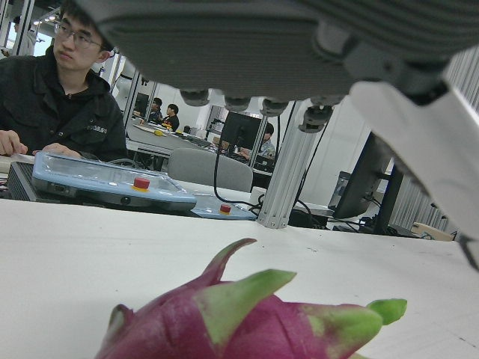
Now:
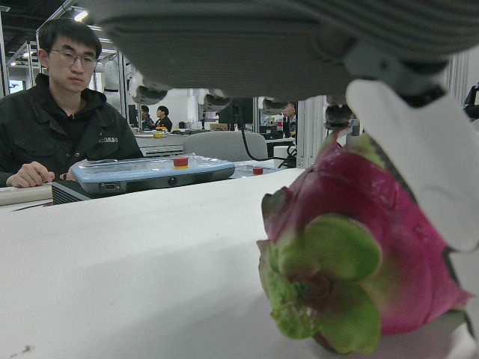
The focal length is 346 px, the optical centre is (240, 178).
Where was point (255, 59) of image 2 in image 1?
on the gripper
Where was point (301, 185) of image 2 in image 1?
[127, 327]
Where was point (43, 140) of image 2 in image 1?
[32, 110]
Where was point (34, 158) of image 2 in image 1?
[15, 126]
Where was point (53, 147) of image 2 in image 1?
[40, 120]
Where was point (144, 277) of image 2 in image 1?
out of view
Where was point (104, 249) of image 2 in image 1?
out of view
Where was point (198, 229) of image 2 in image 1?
[103, 276]
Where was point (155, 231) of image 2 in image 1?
[57, 266]
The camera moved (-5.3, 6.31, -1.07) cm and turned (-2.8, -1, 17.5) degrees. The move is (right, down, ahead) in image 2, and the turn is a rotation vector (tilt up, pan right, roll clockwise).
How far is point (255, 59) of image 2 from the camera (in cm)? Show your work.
In image 1: it moves with the camera, so can't triangulate
Estimated depth ≈ 8.9 cm
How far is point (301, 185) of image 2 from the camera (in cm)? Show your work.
In image 1: (127, 327)
Lens distortion: small
Corrected for the turn = (127, 327) rotated by (2.8, 1, -17.5) degrees = (182, 332)
Disparity in y = 332 - 185 = 147 px
Pixels from centre = 332 - 178 = 154 px
Depth = (focal length * move down - pixels from centre * move ahead) / disparity = (346 * 6.31 - 154 * (-1.07)) / 147 = (2183.26 - (-164.78)) / 147 = 2348.04 / 147 = 16.0 cm
